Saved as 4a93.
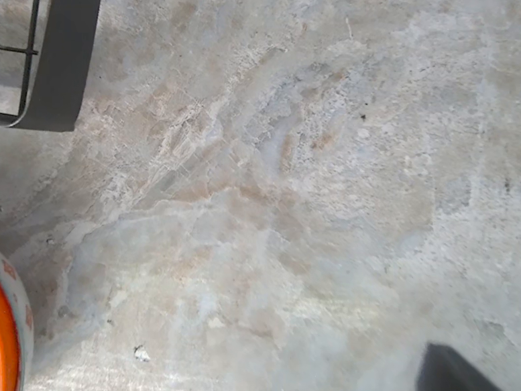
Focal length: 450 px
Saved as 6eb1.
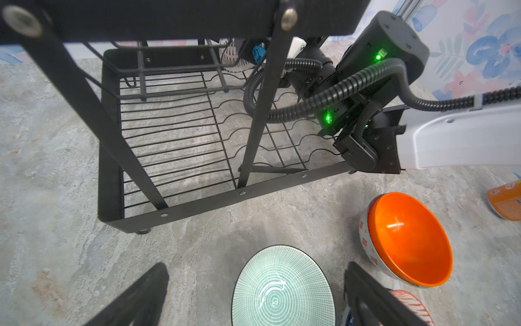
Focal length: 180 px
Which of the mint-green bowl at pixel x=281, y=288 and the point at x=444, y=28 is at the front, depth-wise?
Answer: mint-green bowl at pixel x=281, y=288
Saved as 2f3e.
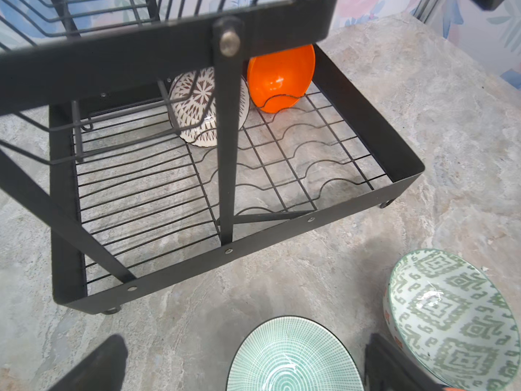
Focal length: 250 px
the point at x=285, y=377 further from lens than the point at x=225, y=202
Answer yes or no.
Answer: Yes.
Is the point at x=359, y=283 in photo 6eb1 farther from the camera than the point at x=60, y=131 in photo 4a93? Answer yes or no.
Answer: No.
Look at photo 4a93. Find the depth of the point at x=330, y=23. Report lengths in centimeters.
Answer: 23.7
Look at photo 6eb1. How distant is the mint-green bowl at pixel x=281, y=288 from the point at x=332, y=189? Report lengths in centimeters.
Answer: 18.1
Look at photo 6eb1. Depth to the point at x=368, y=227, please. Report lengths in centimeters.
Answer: 25.2
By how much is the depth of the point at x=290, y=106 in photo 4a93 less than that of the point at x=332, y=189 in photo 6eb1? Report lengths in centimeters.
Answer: 9.4
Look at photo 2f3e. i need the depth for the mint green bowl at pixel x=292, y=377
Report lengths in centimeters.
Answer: 23.6
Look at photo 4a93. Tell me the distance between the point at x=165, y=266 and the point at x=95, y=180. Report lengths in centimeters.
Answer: 5.8
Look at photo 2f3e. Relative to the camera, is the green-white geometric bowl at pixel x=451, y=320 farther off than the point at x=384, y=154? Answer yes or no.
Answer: No.
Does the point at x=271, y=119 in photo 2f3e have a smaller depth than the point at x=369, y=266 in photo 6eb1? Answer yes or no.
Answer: No.
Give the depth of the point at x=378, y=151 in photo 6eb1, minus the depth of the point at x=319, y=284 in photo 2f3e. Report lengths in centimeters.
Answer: -6.8
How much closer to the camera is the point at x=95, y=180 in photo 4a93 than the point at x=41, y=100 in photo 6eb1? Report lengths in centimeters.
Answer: 7.1
